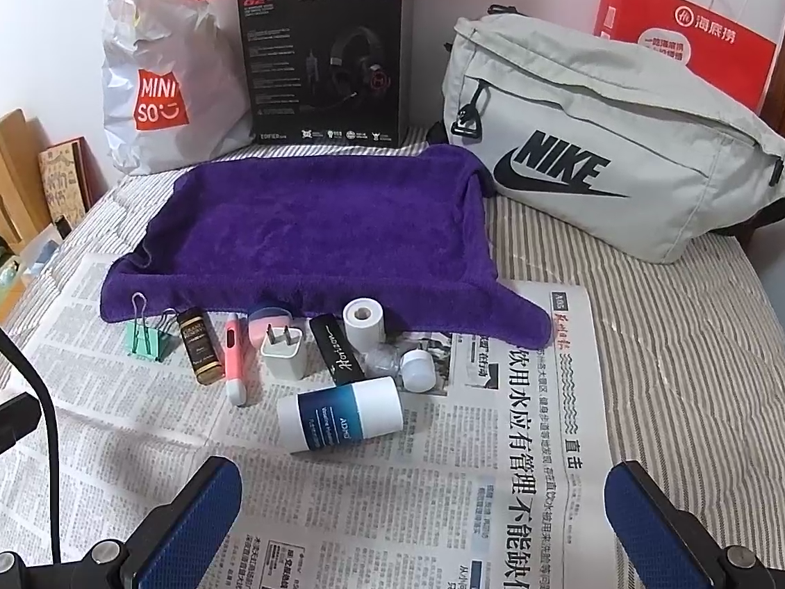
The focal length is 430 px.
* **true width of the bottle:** 3.7 centimeters
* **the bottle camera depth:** 24.8 centimeters
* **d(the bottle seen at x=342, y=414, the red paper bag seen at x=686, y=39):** 54.6 centimeters
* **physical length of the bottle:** 7.6 centimeters
